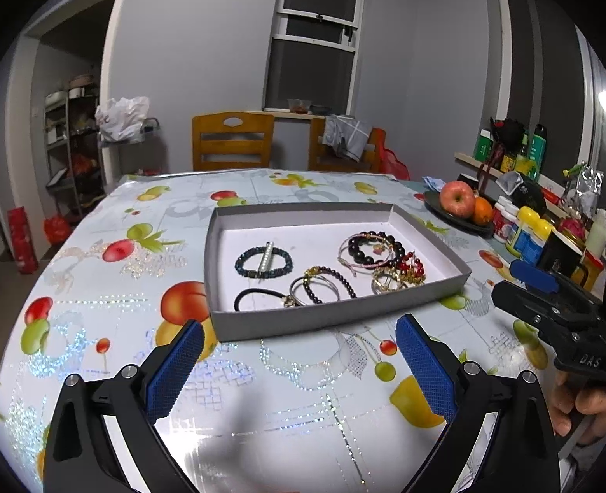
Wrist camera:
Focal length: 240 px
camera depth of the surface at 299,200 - 45.5 centimeters
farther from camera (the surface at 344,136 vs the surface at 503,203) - the surface at 344,136
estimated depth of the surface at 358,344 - 19.3 centimeters
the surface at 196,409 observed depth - 12.6 centimeters
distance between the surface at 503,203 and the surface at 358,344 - 55.1 centimeters
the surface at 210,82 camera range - 96.9 centimeters
